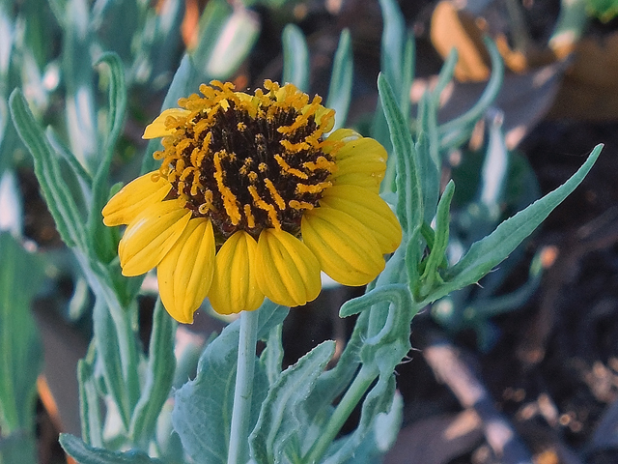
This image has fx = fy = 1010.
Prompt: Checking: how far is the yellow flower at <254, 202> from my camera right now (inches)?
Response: About 4.9 inches.

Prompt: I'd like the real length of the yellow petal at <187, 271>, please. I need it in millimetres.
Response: 12 millimetres end to end.

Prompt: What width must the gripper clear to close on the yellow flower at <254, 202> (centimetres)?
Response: I'd put it at 3.4 centimetres.

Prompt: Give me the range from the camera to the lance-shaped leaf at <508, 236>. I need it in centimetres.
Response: It's roughly 12.4 centimetres from the lens.

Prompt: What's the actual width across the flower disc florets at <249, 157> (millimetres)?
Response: About 22 millimetres, judging by the image.

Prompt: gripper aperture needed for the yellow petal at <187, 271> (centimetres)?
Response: It measures about 0.6 centimetres.

